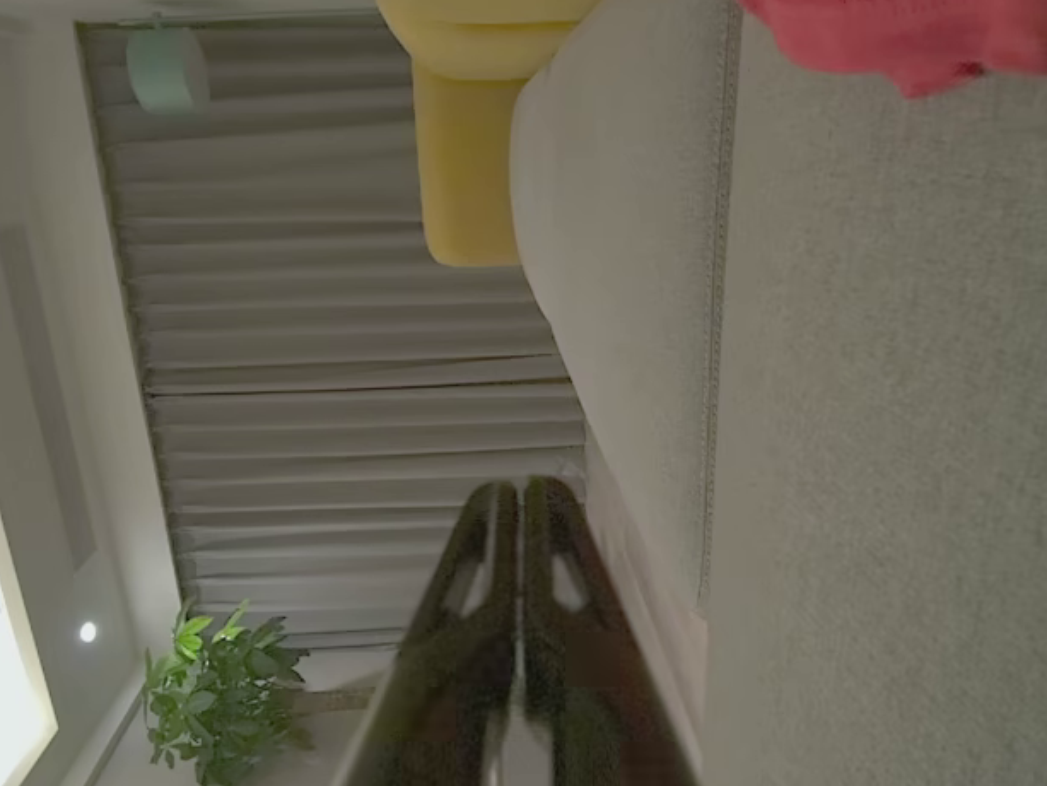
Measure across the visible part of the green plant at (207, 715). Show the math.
True span ≈ 68.1 cm
Opposite edges: (155, 761), (289, 646)
Span in pixels = √((289 - 155)² + (761 - 646)²) = 177 px
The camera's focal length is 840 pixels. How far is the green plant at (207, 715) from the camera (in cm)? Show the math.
Depth = focal length × true span / span in pixels = 840 × 68.1 / 177 = 323.2 cm
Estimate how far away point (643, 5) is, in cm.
67.4
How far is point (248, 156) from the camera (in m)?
3.48
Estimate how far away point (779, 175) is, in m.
0.30
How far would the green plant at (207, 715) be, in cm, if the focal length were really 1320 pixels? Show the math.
Depth = focal length × true span / span in pixels = 1320 × 68.1 / 177 = 507.9 cm
